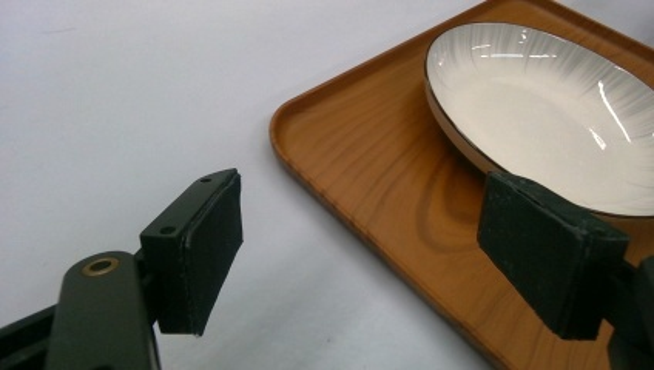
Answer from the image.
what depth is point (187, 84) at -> 8.8 inches.
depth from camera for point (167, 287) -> 2.7 inches.
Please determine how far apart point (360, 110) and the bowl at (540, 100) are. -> 5.8 inches.
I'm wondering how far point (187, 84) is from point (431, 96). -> 6.3 inches.
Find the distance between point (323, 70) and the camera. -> 10.0 inches.
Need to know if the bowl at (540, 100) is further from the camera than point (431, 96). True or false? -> True.
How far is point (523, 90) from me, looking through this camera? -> 10.4 inches.
